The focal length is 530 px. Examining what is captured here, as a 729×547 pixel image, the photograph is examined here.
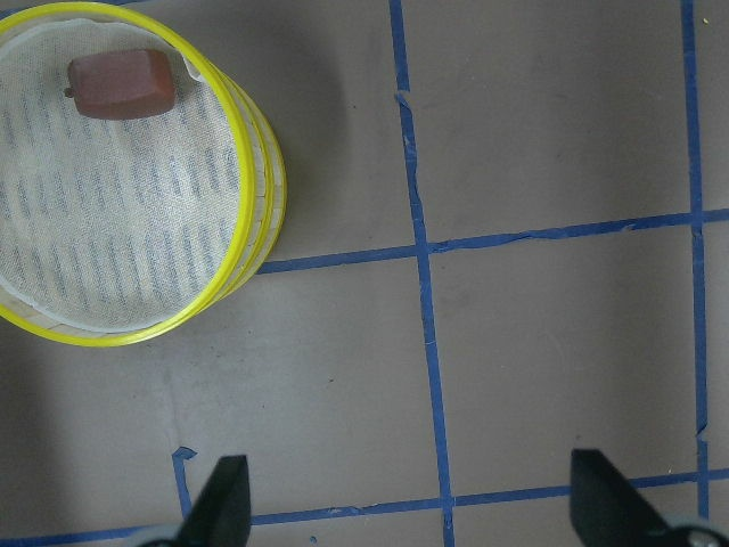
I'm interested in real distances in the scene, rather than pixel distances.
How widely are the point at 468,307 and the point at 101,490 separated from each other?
383 millimetres

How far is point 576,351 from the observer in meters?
0.47

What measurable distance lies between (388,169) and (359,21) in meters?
0.12

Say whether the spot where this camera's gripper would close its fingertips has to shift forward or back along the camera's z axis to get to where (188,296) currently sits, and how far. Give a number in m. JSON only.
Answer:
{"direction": "forward", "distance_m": 0.220}

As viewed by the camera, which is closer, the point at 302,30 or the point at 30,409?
the point at 302,30

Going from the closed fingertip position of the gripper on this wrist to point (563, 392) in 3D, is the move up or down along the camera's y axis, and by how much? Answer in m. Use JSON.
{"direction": "down", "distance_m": 0.048}

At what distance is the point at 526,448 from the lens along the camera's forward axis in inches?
18.91

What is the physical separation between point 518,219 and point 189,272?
0.27 metres

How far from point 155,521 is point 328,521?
16.4 centimetres

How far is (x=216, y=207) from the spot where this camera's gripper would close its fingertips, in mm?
262

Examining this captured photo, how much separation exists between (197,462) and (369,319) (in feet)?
0.69

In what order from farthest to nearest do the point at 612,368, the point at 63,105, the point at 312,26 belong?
the point at 612,368 → the point at 312,26 → the point at 63,105

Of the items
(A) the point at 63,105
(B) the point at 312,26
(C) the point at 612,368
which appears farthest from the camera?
(C) the point at 612,368

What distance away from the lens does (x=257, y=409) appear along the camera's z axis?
48.2 centimetres

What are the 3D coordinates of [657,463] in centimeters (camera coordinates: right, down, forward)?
(26.4, 17.2, 47.9)

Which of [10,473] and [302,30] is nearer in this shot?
[302,30]

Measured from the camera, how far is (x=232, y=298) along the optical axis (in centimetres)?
46.8

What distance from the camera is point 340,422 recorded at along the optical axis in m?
0.48

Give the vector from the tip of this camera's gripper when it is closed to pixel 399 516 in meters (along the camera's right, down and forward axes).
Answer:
(0.018, 0.169, 0.332)

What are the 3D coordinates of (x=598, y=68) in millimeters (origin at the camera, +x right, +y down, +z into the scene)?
(189, -167, 433)

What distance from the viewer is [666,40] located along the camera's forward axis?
42.8cm

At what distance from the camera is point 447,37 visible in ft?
1.42

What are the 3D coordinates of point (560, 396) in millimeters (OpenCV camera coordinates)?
(173, 109, 473)

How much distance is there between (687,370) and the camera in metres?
0.47

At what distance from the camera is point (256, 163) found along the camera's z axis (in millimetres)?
346

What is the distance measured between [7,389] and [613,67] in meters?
0.60

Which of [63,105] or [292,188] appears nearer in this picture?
[63,105]
